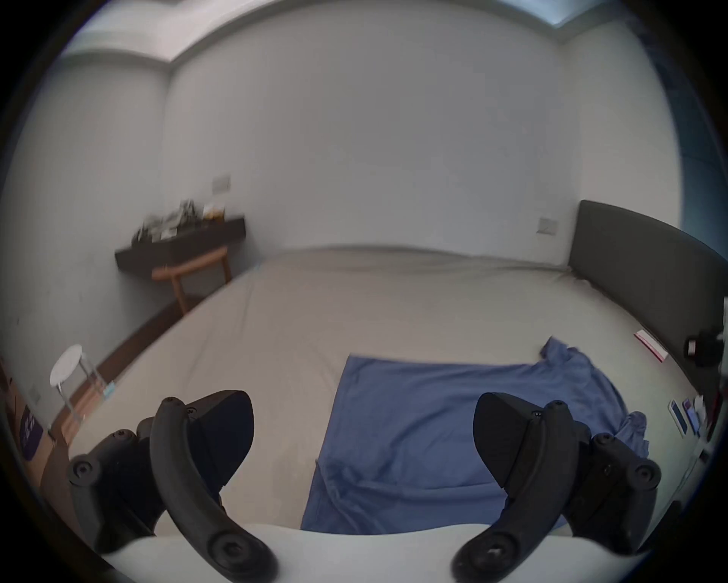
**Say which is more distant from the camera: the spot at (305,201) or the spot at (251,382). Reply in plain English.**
It would be the spot at (305,201).

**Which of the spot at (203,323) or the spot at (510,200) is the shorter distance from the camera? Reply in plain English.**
That would be the spot at (203,323).

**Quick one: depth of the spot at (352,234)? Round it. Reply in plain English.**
124 centimeters or so.

